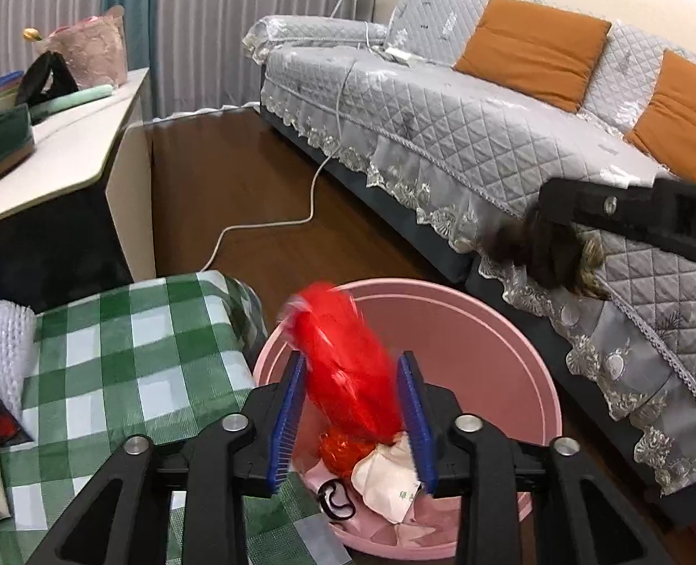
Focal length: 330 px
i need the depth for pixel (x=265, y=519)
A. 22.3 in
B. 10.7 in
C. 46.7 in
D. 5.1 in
D

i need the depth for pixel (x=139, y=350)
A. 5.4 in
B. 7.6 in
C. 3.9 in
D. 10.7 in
B

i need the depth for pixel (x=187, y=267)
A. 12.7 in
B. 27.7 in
B

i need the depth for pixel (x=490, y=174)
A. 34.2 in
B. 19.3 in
B

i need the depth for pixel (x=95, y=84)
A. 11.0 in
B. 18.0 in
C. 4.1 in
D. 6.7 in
B

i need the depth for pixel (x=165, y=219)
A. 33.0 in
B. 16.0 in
A

